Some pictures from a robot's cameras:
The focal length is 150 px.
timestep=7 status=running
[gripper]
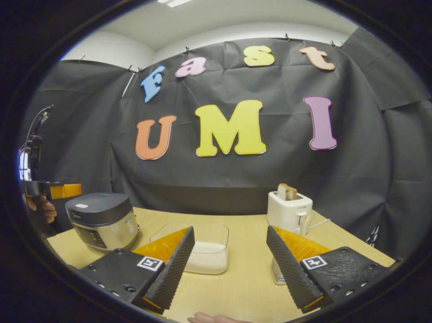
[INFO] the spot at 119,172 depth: 37.3 inches
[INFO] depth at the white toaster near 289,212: 16.3 inches
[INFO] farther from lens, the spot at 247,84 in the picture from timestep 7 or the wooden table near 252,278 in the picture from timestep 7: the spot at 247,84 in the picture from timestep 7
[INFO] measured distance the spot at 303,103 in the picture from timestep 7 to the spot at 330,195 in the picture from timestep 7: 21.2 inches
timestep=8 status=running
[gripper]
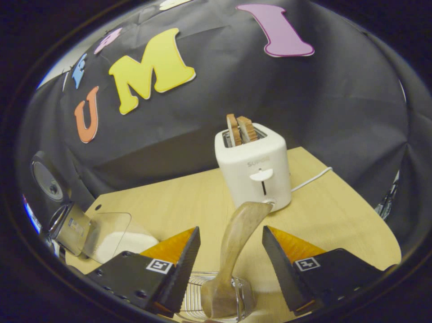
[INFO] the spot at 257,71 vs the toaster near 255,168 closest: the toaster near 255,168
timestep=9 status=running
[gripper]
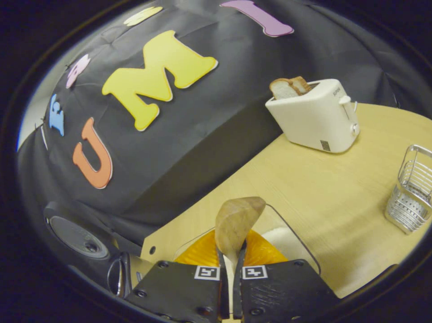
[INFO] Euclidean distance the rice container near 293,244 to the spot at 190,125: 17.7 inches
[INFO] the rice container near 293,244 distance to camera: 7.3 inches
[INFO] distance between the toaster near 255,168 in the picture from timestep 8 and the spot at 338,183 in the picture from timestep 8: 9.5 inches
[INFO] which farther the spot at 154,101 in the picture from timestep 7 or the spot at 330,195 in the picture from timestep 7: the spot at 154,101 in the picture from timestep 7
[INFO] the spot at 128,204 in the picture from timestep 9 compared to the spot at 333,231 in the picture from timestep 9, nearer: the spot at 333,231 in the picture from timestep 9
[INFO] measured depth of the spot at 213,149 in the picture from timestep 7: 29.4 inches
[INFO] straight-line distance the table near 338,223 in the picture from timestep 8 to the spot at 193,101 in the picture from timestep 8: 19.7 inches
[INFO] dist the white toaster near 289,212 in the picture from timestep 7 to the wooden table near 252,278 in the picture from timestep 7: 10.6 inches
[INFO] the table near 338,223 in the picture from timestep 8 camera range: 7.0 inches
